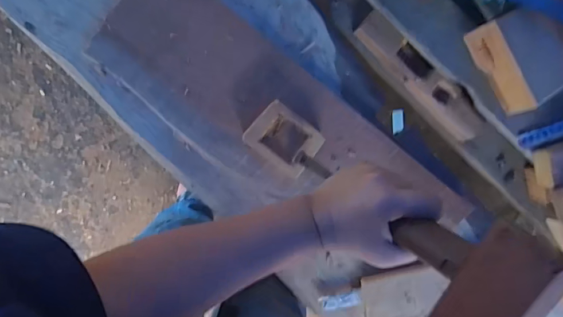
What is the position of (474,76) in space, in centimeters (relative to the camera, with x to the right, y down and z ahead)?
(24.0, -10.2, 51.6)

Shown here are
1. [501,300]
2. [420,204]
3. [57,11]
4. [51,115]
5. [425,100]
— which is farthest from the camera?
[51,115]

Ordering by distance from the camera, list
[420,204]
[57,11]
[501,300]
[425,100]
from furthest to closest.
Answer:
[425,100] → [57,11] → [420,204] → [501,300]

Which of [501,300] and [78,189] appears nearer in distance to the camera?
[501,300]

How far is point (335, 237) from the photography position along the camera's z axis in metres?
0.357

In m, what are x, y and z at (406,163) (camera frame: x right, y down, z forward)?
(0.166, 0.006, 0.551)

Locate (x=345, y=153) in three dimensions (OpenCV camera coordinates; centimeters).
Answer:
(8.4, -0.7, 54.3)

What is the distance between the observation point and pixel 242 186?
0.534m

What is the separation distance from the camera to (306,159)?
49.5 cm

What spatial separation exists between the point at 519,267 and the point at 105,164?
111.5cm

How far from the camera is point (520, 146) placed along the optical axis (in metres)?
0.541

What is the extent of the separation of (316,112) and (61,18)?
0.332 meters

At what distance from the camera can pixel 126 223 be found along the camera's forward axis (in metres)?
1.187

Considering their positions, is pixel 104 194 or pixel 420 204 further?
pixel 104 194

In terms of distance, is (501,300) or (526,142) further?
(526,142)

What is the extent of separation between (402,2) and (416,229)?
0.301m

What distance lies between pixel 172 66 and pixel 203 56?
0.039 metres

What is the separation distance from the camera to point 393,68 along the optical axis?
56.5cm

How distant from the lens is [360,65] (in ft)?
1.863

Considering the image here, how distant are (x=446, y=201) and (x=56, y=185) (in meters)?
1.038

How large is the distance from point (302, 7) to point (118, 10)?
0.731 feet

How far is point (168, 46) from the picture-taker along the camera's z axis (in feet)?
1.624

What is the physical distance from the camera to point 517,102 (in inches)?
18.64
